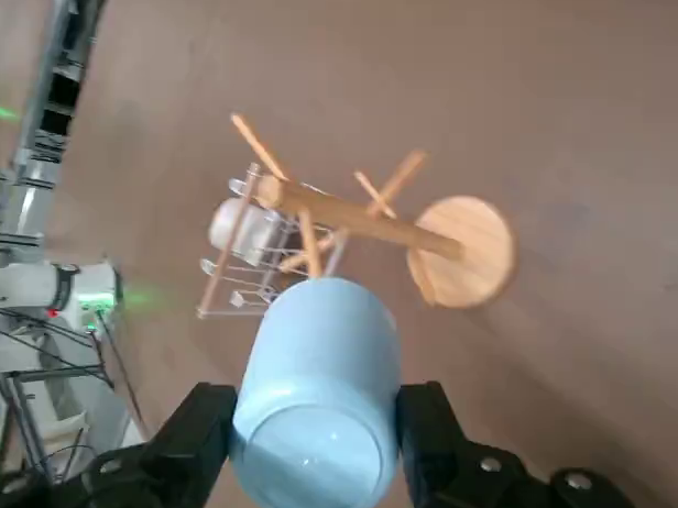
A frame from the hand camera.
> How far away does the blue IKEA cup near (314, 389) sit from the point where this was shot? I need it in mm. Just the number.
115
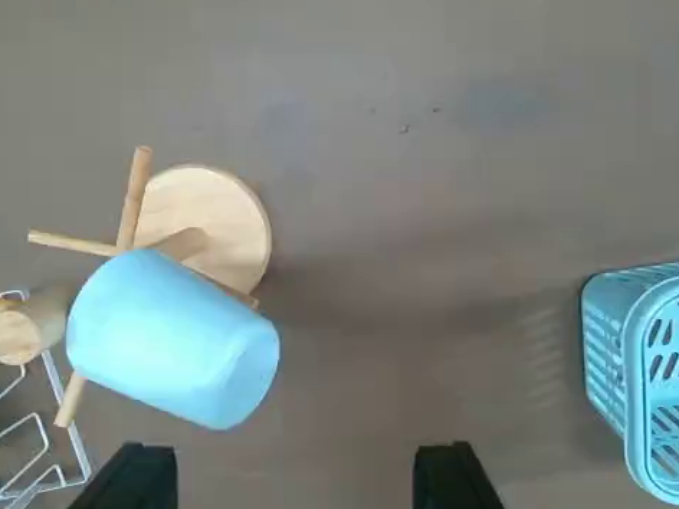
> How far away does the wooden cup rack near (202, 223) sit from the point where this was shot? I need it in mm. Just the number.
557
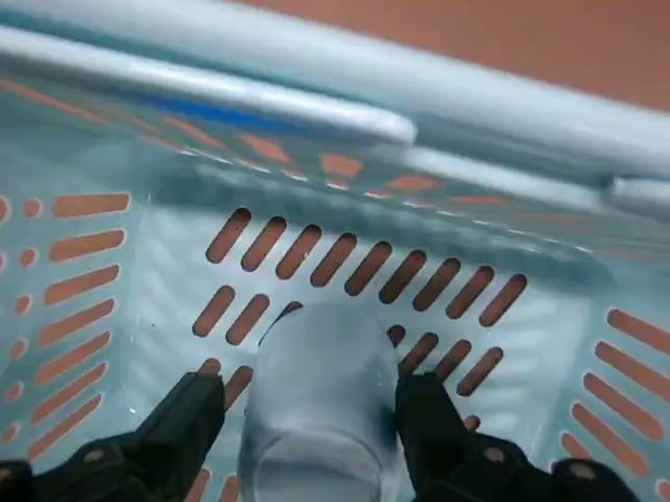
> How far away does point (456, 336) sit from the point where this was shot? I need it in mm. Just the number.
214
